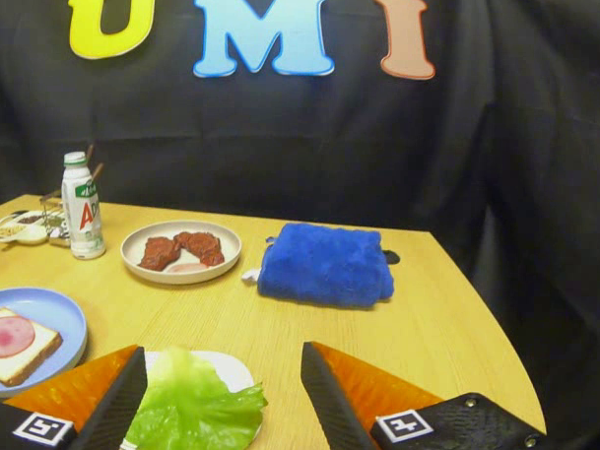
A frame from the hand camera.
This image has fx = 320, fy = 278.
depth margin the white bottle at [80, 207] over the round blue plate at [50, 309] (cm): 13.3
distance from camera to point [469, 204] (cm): 87.0
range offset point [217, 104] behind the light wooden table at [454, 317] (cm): 27.1
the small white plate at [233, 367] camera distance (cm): 28.5
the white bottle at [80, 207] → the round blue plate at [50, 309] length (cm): 21.2
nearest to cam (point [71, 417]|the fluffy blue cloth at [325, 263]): point [71, 417]
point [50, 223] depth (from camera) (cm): 45.7
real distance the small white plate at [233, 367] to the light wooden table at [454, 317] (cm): 34.4
